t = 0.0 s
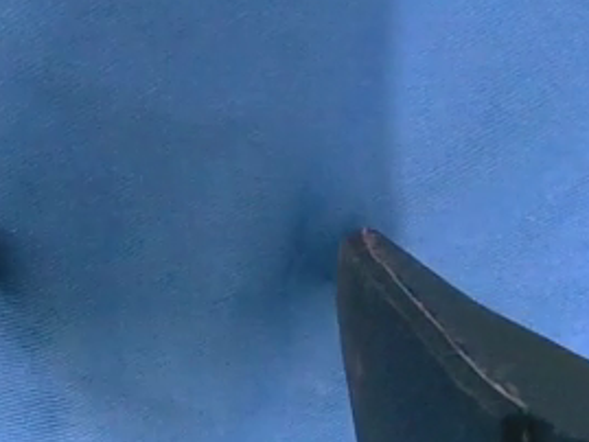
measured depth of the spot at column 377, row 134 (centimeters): 14.7
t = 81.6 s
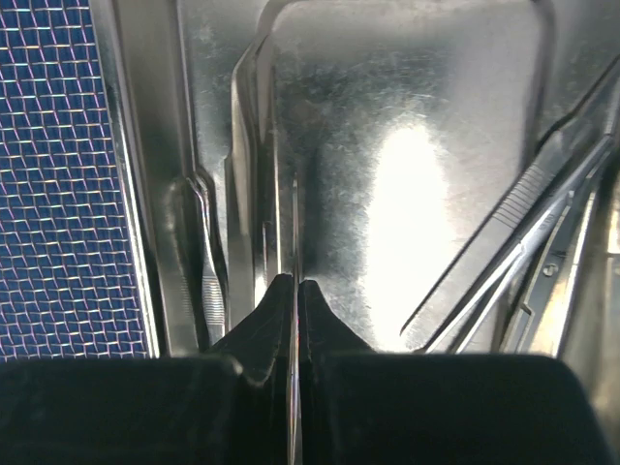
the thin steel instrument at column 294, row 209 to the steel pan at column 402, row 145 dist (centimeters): 4.4
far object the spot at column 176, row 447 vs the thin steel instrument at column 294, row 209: thin steel instrument at column 294, row 209
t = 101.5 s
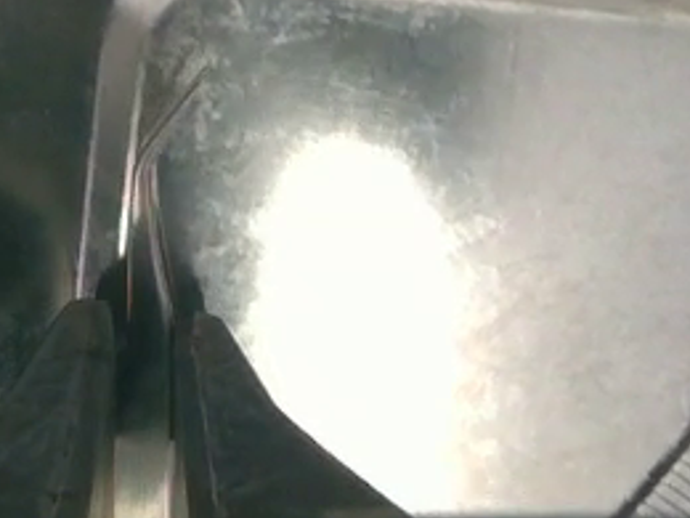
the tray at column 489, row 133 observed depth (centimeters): 15.8
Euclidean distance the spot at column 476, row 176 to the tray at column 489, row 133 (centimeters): 0.6
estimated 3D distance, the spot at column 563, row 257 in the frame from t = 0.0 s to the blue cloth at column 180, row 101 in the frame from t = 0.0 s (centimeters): 6.7
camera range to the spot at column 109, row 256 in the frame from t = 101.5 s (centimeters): 15.0
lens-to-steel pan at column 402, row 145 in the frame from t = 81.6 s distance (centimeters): 14.4
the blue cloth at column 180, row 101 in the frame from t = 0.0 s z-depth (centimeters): 14.0
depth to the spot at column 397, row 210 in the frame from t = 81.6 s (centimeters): 15.2
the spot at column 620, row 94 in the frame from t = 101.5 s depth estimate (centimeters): 16.2
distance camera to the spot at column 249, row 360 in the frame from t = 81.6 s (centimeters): 7.6
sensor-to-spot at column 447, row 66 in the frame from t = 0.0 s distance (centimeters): 14.4
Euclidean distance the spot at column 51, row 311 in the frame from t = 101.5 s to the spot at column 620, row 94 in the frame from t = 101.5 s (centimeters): 8.2
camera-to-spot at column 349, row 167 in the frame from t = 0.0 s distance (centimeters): 14.8
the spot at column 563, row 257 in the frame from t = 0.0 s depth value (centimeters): 16.0
